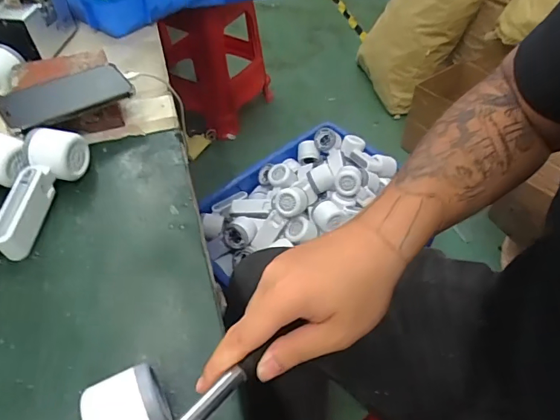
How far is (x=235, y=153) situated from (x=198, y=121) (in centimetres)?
19.1

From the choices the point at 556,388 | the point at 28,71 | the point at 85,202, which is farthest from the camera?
the point at 28,71

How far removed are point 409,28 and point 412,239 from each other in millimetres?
1583

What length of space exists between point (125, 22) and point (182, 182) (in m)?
0.40

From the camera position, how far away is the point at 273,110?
1.88m

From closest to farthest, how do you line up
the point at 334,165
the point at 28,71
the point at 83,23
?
the point at 28,71, the point at 83,23, the point at 334,165

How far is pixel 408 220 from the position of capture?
0.33 m

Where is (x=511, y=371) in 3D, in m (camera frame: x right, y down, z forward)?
(0.199, 0.139, 0.365)

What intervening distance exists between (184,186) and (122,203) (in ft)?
0.25

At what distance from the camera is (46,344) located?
0.42 metres

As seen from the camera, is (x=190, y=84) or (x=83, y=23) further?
(x=190, y=84)

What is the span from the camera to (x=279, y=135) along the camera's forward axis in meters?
1.92

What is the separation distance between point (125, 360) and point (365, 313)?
0.24 metres

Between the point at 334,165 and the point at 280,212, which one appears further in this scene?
the point at 334,165

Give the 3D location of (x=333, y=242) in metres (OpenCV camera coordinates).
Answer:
(0.039, 0.024, 0.318)

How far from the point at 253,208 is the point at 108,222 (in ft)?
1.62

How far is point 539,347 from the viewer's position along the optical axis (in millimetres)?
356

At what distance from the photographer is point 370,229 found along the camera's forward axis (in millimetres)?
321

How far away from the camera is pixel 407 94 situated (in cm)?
176.5

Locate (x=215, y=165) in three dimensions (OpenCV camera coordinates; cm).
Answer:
(-24.7, -17.0, 171.0)

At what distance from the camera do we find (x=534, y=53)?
35.7 centimetres

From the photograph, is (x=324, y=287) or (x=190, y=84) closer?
(x=324, y=287)

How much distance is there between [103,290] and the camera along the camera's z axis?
0.46 meters
